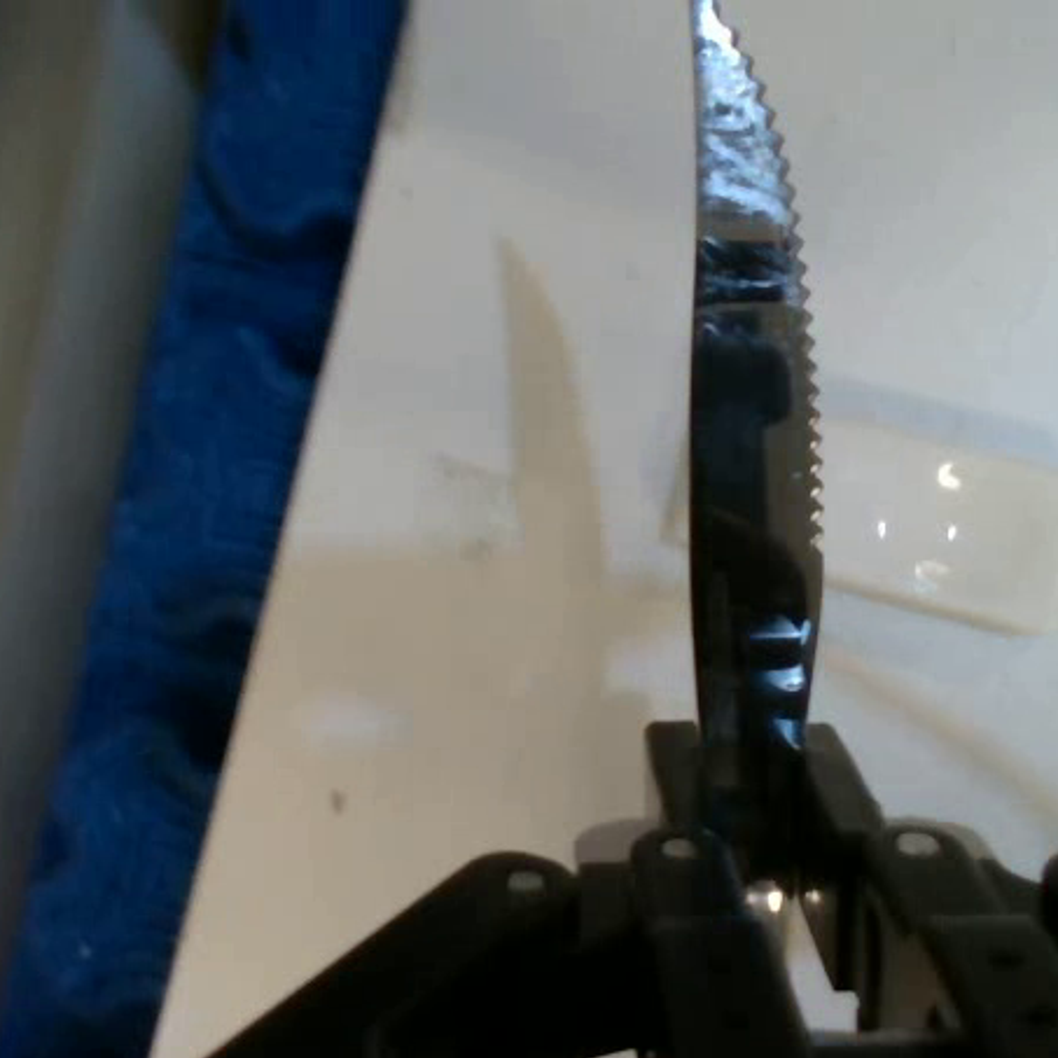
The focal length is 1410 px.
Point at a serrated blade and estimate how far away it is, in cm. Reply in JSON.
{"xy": [755, 468], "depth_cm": 17.0}
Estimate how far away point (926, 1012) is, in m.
0.116
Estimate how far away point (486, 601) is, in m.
0.298
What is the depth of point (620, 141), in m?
0.290
